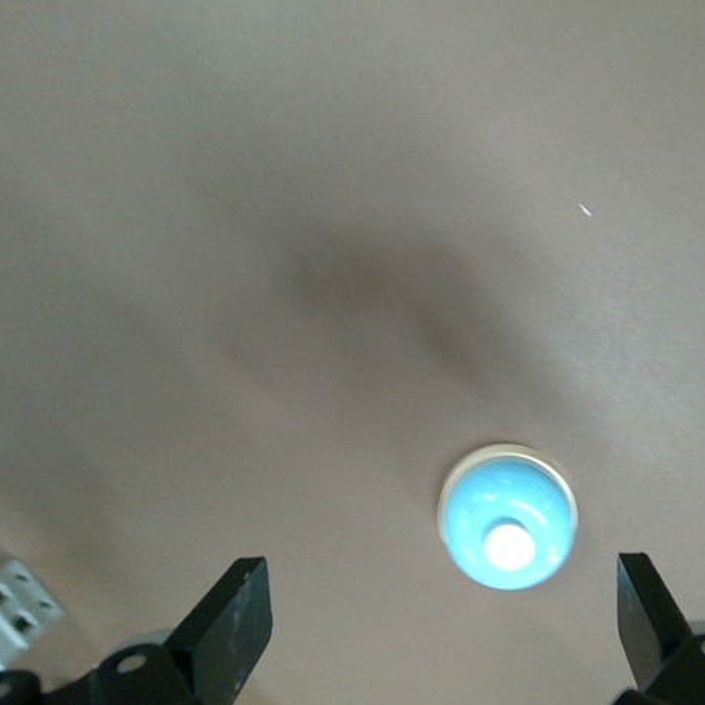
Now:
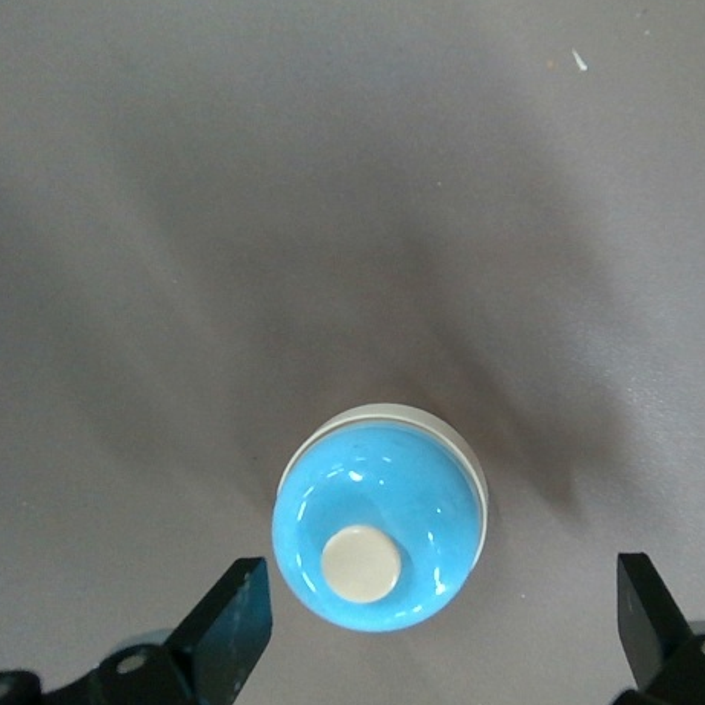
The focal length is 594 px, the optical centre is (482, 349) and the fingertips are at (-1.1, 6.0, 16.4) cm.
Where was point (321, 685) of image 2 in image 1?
[483, 635]
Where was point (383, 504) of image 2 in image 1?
[514, 509]
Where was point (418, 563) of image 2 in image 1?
[541, 541]
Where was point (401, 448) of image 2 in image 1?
[513, 473]
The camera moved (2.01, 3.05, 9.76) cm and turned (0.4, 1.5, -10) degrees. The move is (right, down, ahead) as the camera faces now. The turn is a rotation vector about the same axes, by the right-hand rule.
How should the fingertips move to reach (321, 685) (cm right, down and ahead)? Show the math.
Match in image 1: (483, 635)
Lens distortion: small
Without the rotation = (483, 635) rotated by (-0.4, -1.5, 10) degrees = (417, 635)
Shift in x = 417 - 321 = 96 px
Pixels from centre = 417 - 482 = -65 px
Depth = (focal length * move right - pixels from centre * move ahead) / shift = (594 * 2.01 - (-65) * 9.76) / 96 = (1193.94 - (-634.4)) / 96 = 1828.34 / 96 = 19.0 cm
Right of the camera: about -5.2 cm
Down from the camera: about 10.9 cm
Offset = (right, down, depth) - fingertips = (-5.2, 10.9, 19.0) - (-1.1, 6.0, 16.4) = (-4.1, 4.9, 2.6) cm
Between the fingers? no
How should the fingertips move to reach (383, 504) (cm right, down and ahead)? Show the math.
Match in image 1: (514, 509)
Lens distortion: small
Without the rotation = (514, 509) rotated by (-0.4, -1.5, 10) degrees = (470, 515)
Shift in x = 470 - 383 = 87 px
Pixels from centre = 470 - 482 = -12 px
Depth = (focal length * move right - pixels from centre * move ahead) / shift = (594 * 2.01 - (-12) * 9.76) / 87 = (1193.94 - (-117.12)) / 87 = 1311.06 / 87 = 15.1 cm
Right of the camera = (x - centre x) * depth / focal length = (383 - 482) * 15.1 / 594 = -2.5 cm
Down from the camera = (y - centre y) * depth / focal length = (504 - 349) * 15.1 / 594 = 3.9 cm
Offset = (right, down, depth) - fingertips = (-2.5, 3.9, 15.1) - (-1.1, 6.0, 16.4) = (-1.4, -2.1, -1.3) cm
Between the fingers? no
